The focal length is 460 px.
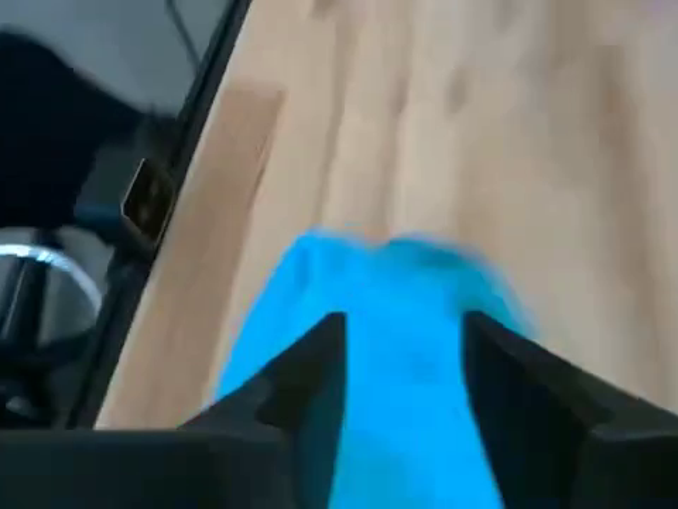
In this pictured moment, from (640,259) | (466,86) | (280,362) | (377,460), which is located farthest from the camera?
(466,86)

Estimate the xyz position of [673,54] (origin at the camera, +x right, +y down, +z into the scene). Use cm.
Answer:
(27.2, -16.3, 35.3)

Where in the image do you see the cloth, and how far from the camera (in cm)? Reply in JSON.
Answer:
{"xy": [367, 352], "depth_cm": 25.0}

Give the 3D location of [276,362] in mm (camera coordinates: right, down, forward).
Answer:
(-10, 18, 76)

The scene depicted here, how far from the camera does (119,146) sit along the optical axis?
26.4 centimetres

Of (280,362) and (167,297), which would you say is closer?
(280,362)

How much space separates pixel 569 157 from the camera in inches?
12.26

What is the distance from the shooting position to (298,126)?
326 millimetres

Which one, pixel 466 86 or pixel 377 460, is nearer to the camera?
pixel 377 460

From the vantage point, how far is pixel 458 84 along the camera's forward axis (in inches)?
13.42

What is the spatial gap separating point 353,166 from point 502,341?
0.786 feet

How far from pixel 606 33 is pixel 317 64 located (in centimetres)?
24.1

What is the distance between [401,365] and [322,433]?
17.8 centimetres

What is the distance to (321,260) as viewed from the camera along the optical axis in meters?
0.273

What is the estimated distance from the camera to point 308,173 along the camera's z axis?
0.308 m

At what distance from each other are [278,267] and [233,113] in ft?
0.418

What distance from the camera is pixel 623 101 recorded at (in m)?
0.333

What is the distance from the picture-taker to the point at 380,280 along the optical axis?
0.866 ft
